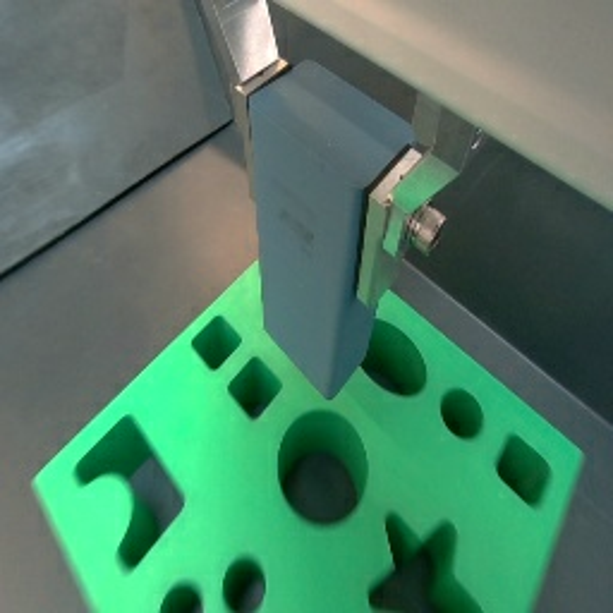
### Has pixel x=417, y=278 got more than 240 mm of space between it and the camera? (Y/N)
Y.

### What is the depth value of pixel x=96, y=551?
The depth is 19.3 cm.

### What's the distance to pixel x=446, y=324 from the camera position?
It's 32.2 cm away.

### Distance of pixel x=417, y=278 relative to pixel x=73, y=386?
Around 30.2 cm.

